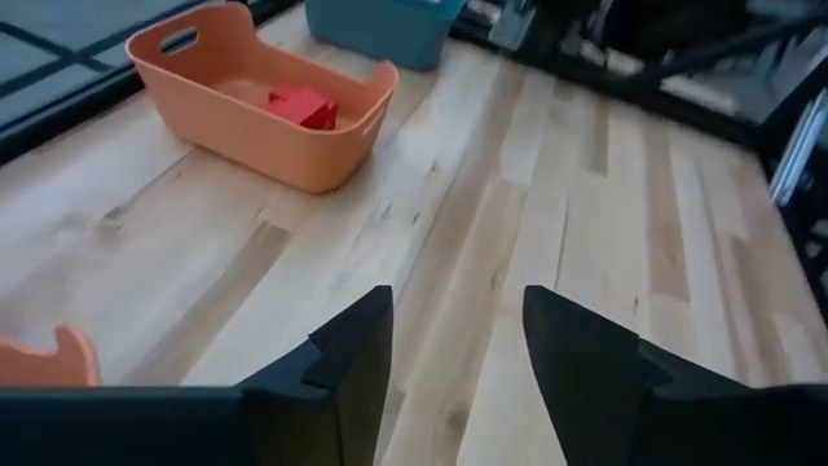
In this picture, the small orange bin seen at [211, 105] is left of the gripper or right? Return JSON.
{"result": "left"}
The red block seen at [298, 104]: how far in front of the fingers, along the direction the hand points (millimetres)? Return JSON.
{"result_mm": 330}
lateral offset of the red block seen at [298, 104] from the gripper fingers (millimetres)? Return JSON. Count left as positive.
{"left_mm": 128}
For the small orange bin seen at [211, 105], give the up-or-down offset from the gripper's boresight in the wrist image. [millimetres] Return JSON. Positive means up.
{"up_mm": 40}
